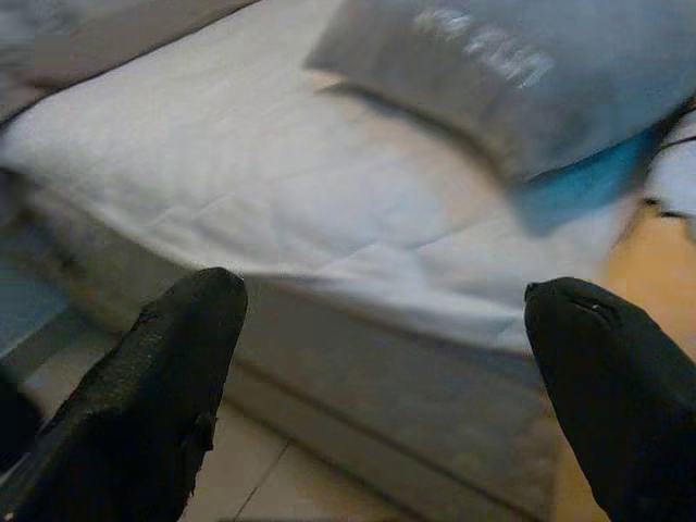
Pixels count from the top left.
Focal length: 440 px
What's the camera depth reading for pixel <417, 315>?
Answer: 13.8 inches
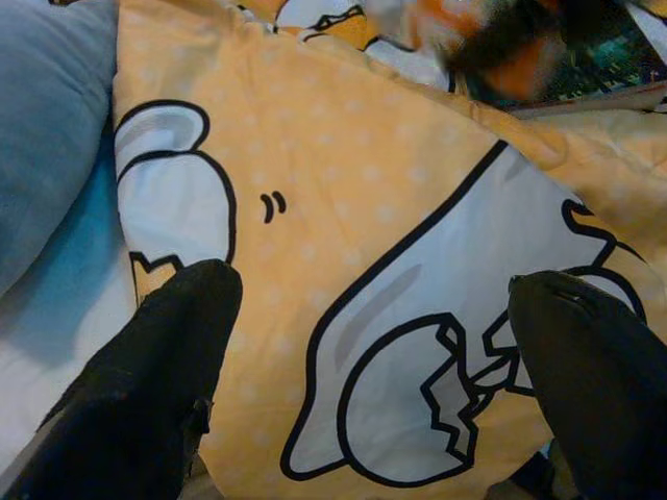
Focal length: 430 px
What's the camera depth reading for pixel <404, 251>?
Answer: 9.6 inches
